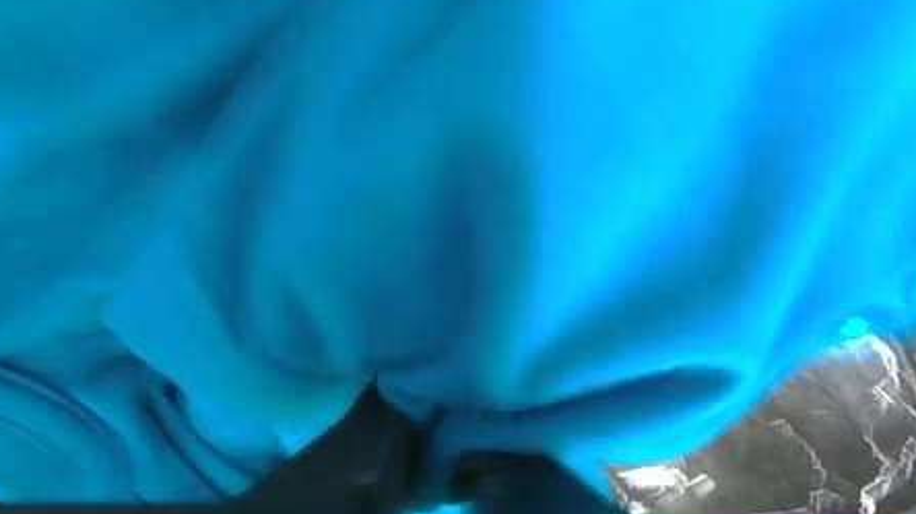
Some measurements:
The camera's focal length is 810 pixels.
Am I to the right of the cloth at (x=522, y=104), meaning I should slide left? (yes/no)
no
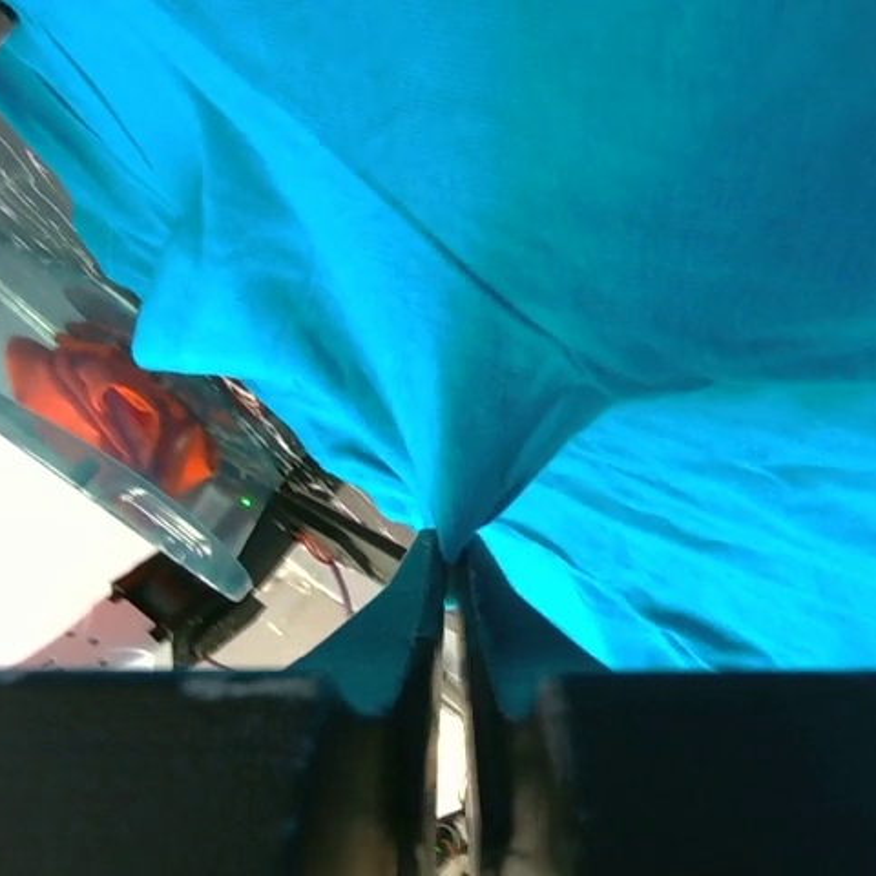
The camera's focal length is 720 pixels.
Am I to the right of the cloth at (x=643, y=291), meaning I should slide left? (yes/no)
no
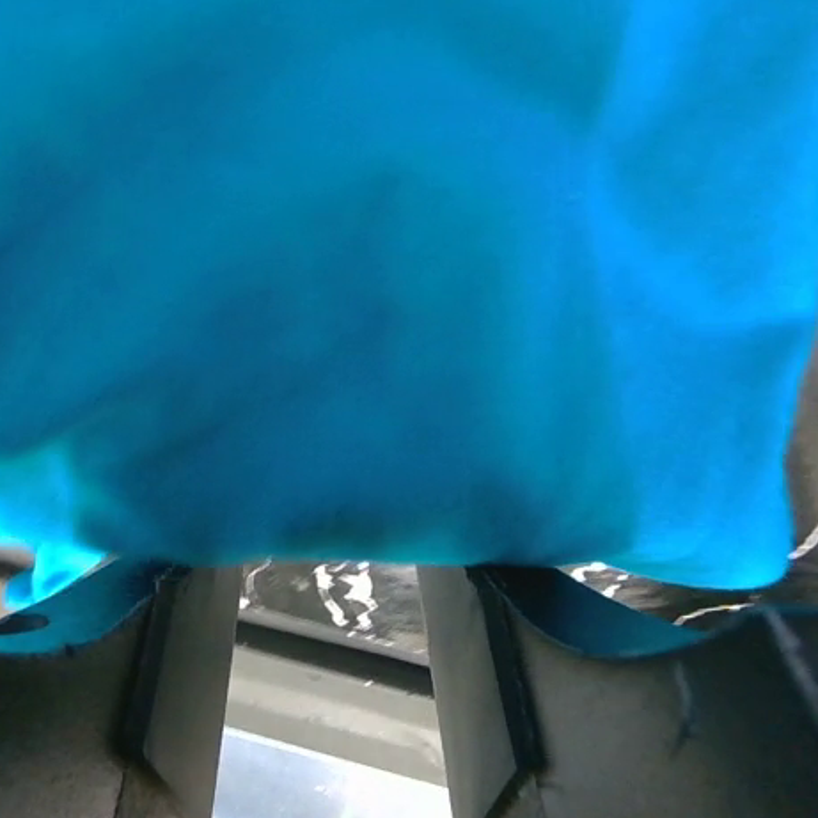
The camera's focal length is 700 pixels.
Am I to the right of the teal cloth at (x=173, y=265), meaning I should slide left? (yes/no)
yes
